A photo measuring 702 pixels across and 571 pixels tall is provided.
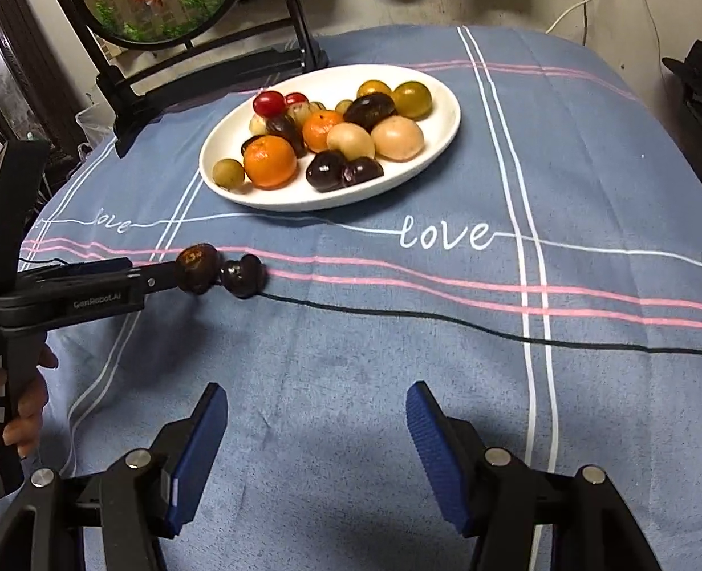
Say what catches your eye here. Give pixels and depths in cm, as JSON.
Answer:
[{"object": "mangosteen", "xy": [196, 268], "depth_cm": 24.3}, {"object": "plum", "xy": [241, 274], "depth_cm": 23.5}, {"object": "tablecloth", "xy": [494, 355], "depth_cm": 17.8}]

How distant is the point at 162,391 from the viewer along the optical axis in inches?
8.42

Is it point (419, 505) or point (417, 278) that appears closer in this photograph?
point (419, 505)

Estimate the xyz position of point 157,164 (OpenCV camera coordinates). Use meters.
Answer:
(-0.250, -0.163, 0.390)

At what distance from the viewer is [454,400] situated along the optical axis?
0.172 m

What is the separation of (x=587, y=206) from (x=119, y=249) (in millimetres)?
438

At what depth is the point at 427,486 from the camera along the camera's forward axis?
0.149 meters

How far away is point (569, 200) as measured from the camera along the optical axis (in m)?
0.224

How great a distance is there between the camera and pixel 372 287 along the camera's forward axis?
0.221 metres

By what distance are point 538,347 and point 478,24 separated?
3.503 ft

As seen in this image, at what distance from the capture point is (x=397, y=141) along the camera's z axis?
270 mm

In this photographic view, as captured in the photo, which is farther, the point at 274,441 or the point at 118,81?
the point at 118,81

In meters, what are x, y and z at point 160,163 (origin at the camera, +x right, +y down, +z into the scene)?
(-0.245, -0.162, 0.390)

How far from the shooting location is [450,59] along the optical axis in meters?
0.376

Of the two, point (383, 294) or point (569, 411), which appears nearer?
point (569, 411)

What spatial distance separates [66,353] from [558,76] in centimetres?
61.9

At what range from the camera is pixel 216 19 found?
0.357 meters

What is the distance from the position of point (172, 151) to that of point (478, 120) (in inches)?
14.69
